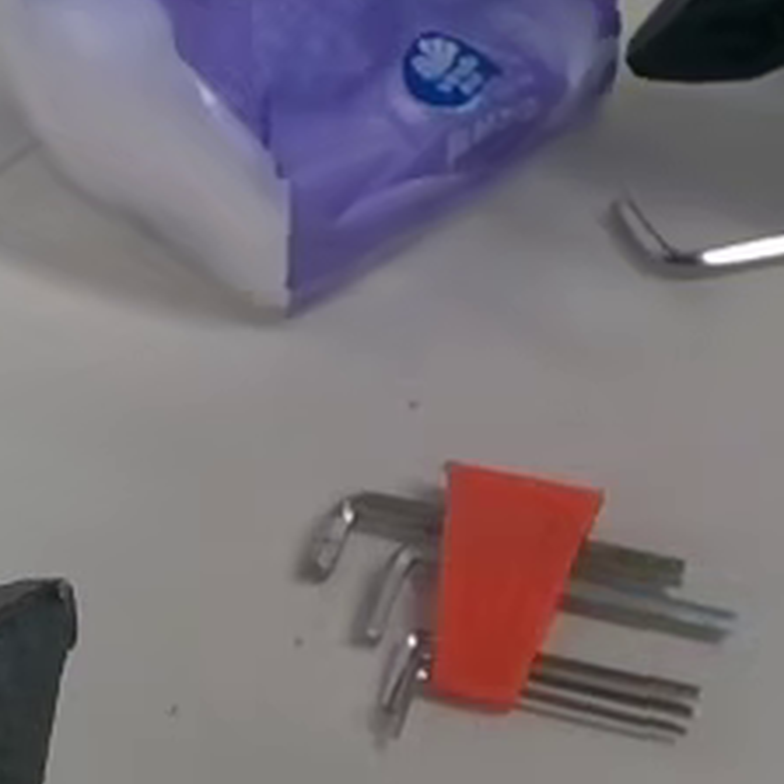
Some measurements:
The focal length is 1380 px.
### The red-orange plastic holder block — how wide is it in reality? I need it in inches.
0.8 in.

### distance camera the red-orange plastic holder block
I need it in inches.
9.6 in.

